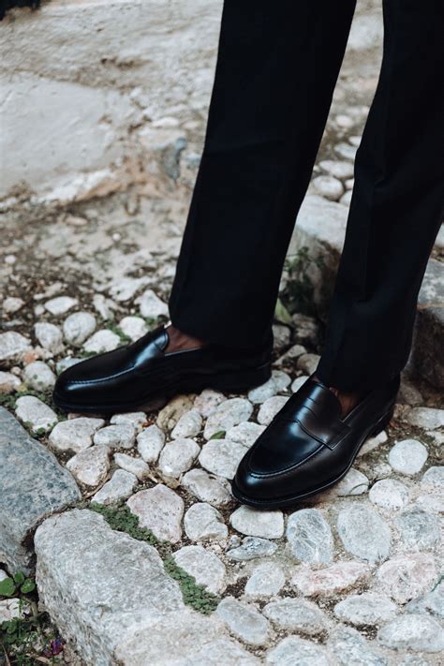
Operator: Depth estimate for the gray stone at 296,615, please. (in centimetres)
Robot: 139.7cm
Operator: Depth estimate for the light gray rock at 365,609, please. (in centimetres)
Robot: 140.3cm
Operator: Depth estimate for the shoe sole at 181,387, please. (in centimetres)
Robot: 171.9cm
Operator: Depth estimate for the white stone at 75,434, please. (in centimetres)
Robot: 166.2cm
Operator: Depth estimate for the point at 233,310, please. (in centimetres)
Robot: 164.0cm
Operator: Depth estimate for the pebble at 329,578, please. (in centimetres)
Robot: 144.4cm
